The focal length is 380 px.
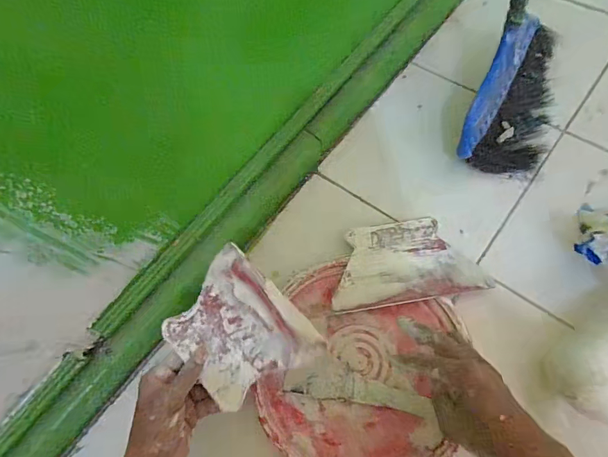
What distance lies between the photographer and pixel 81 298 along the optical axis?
45.3 cm

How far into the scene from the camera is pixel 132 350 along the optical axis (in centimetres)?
54.1

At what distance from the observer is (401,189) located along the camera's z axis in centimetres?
66.4

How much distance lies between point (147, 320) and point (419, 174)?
1.612ft

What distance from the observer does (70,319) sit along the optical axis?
0.458 metres

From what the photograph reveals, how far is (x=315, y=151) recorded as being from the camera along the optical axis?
657 millimetres

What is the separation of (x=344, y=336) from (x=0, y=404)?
1.361 feet

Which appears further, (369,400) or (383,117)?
(383,117)

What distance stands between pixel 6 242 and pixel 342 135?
508 millimetres

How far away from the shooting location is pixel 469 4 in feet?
2.546

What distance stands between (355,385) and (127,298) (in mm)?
318

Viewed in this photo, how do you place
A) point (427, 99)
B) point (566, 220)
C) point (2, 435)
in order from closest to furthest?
point (2, 435), point (566, 220), point (427, 99)

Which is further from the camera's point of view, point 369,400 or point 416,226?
point 416,226

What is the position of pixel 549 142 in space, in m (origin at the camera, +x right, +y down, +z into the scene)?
(0.397, -0.140, 0.623)

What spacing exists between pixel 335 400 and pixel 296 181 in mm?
338

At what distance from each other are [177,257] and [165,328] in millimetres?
115

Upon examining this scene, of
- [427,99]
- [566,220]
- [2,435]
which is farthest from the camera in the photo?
[427,99]

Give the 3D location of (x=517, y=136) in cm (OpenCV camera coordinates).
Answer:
(35.0, -15.1, 63.0)

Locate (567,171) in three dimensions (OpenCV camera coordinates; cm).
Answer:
(41.0, -8.9, 59.9)

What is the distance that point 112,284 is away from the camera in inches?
18.79

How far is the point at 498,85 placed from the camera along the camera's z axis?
57.4 centimetres

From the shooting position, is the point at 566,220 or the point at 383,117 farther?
the point at 383,117

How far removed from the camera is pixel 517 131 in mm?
634
